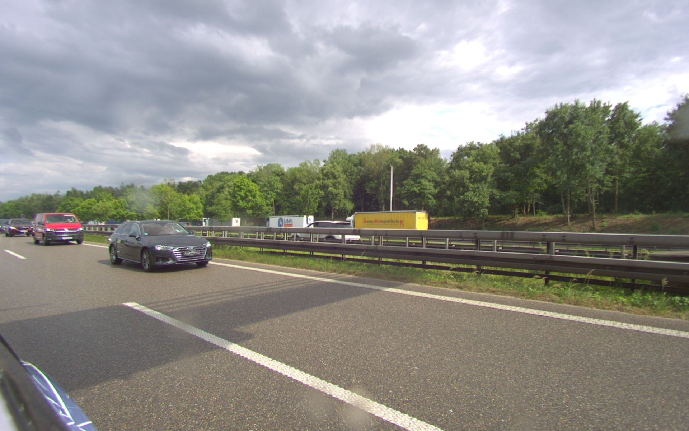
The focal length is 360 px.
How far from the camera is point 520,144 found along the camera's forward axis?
53596mm

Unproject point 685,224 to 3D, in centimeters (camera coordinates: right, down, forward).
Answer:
(3625, 101, 3748)

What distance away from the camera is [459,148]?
6299cm

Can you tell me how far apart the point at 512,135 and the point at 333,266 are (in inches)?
2114

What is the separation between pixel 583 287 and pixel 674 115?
56.9 m

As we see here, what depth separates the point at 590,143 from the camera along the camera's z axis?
4171cm

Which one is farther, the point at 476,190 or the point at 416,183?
the point at 416,183

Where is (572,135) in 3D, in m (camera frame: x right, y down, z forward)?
(30.50, -9.94, 46.77)

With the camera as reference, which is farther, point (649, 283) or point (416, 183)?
point (416, 183)

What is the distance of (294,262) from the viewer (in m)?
10.9

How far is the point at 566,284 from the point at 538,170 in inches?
2172

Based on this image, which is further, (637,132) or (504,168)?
(504,168)

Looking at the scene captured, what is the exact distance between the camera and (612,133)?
144ft

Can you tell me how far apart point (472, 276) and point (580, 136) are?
43510mm

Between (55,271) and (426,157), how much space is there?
62.5m

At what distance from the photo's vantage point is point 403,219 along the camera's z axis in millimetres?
51050

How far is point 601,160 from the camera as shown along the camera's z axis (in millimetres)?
44913

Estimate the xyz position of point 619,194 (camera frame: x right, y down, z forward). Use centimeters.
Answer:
(4396, -309, 5619)

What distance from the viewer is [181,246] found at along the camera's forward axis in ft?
34.6

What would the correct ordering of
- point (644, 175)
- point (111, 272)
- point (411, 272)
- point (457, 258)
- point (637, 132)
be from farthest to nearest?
point (644, 175), point (637, 132), point (111, 272), point (411, 272), point (457, 258)

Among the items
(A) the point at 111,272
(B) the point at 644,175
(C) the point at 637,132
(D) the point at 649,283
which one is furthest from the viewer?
(B) the point at 644,175

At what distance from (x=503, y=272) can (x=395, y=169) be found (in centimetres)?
6977

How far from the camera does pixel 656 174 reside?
170 ft
